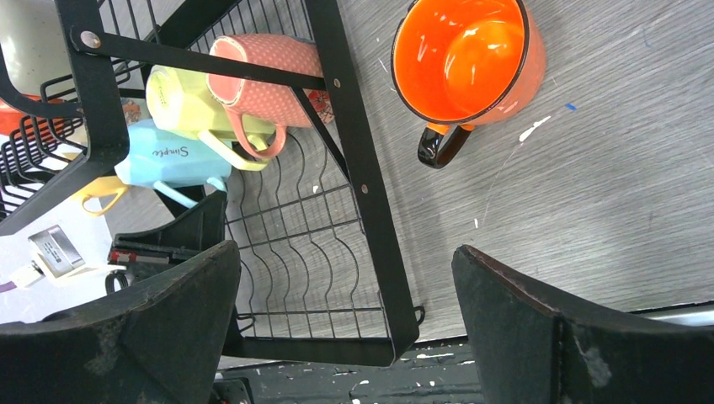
The orange mug at (468, 59) sits 21.6 centimeters from the gripper's fingertips.
